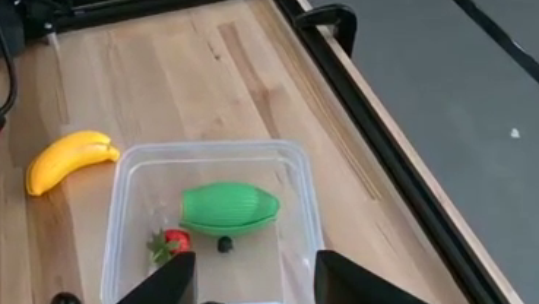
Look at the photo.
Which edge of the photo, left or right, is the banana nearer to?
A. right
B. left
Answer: B.
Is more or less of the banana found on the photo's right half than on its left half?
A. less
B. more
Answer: A.
